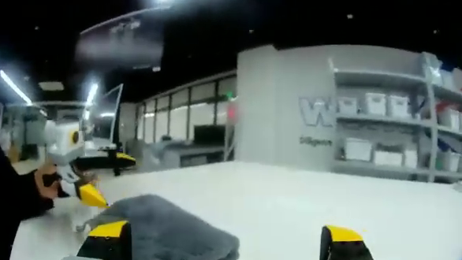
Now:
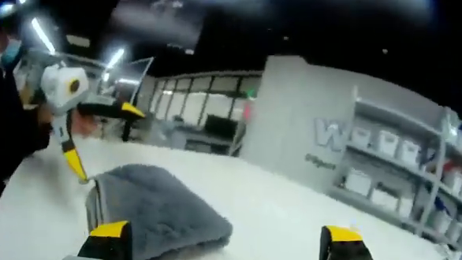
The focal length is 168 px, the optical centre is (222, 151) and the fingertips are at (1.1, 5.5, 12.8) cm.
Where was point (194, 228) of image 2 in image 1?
[195, 254]
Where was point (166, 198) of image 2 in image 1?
[164, 228]
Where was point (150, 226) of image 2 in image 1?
out of view
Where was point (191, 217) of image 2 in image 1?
[191, 241]
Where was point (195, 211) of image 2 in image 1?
[195, 234]
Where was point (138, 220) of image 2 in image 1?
[138, 259]
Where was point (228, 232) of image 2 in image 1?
[235, 245]
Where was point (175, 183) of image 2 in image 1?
[171, 208]
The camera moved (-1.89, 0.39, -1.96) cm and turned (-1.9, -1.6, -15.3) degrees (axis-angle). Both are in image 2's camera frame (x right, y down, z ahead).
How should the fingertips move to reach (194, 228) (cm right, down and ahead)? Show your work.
Same point in image 1: (195, 254)
Lens distortion: too large to triangulate
Depth: about 16.9 cm
Right of the camera: about -3.1 cm
Down from the camera: about 8.6 cm
Offset = (right, down, depth) - fingertips = (-3.1, 8.6, 16.9) - (1.1, 5.5, 12.8) = (-4.2, 3.1, 4.1) cm
Between the fingers? no
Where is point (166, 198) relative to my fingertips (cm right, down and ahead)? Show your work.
Same point in image 1: (164, 228)
Lens distortion: too large to triangulate
Depth: about 21.0 cm
Right of the camera: about -7.5 cm
Down from the camera: about 6.4 cm
Offset = (right, down, depth) - fingertips = (-7.5, 6.4, 21.0) - (1.1, 5.5, 12.8) = (-8.6, 0.9, 8.2) cm
Between the fingers? no
